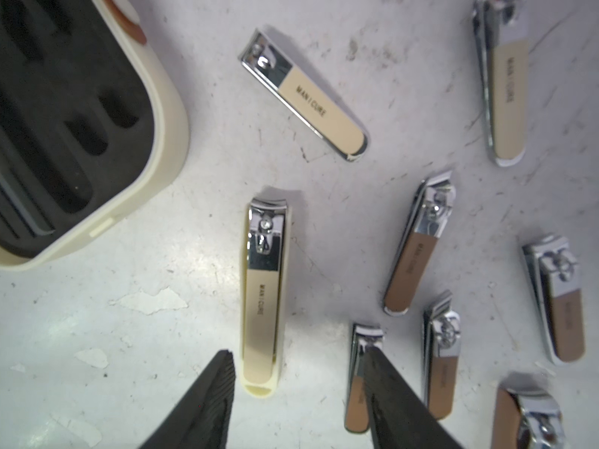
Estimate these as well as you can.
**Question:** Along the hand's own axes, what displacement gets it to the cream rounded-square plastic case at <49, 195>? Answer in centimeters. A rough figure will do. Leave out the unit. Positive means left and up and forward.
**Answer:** (+10, +5, +3)

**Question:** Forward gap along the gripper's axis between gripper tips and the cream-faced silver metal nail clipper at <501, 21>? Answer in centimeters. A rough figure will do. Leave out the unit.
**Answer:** 4

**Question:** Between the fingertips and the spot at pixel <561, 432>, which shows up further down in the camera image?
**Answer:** The spot at pixel <561, 432>

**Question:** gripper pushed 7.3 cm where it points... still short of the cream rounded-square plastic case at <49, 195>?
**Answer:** No

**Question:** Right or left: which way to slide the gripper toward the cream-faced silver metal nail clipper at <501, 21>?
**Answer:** right

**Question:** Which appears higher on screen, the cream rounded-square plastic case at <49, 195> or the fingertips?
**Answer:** The cream rounded-square plastic case at <49, 195>

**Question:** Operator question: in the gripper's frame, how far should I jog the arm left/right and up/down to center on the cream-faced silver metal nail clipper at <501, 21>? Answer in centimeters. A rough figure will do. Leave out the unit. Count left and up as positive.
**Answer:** (-7, +11)

